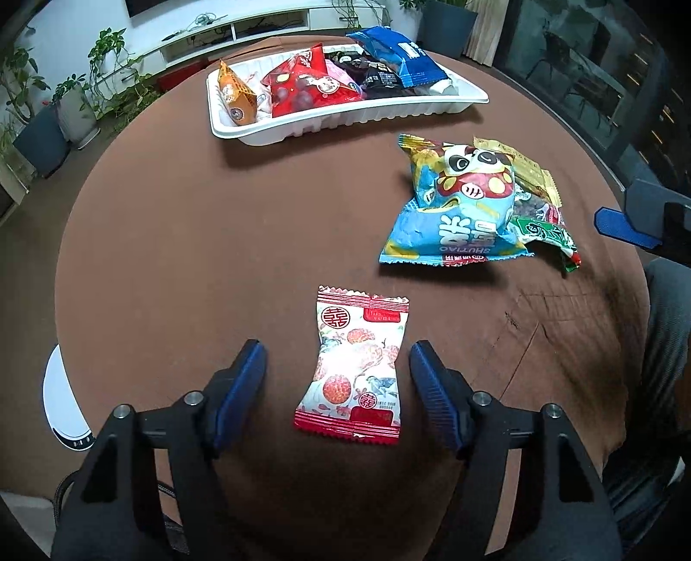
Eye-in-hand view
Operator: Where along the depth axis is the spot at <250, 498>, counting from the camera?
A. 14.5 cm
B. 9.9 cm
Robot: B
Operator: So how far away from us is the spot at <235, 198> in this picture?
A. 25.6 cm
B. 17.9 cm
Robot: B
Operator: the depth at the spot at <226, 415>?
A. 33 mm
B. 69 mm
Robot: B
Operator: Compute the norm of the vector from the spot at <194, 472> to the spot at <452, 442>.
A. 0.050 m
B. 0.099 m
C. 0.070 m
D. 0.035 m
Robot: C
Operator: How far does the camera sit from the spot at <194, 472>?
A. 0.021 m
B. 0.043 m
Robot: B
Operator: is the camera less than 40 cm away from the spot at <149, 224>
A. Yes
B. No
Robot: A
